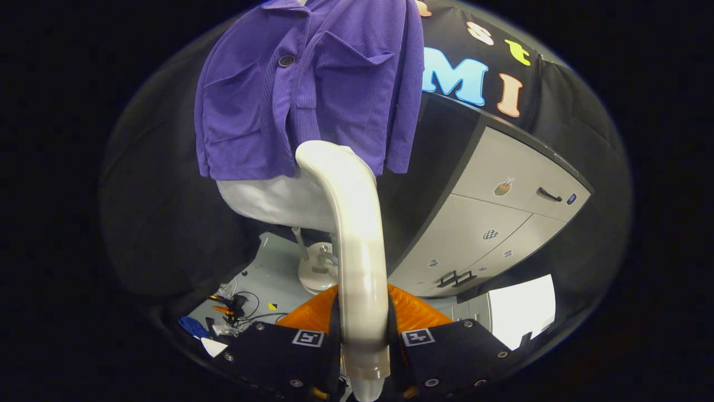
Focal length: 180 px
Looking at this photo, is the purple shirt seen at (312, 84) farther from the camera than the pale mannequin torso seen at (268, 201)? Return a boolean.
false
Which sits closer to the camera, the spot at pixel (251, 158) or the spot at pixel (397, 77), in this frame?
The spot at pixel (397, 77) sits closer.
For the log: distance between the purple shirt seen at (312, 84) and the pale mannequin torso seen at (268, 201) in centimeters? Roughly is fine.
Estimated: 22 cm.
